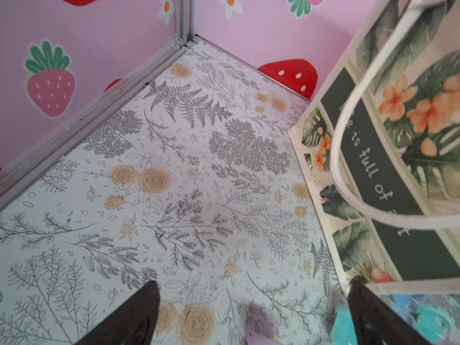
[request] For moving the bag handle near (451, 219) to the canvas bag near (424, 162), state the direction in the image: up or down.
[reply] Up
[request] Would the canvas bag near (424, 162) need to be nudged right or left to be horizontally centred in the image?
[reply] Left
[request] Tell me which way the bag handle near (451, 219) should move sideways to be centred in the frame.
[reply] Left
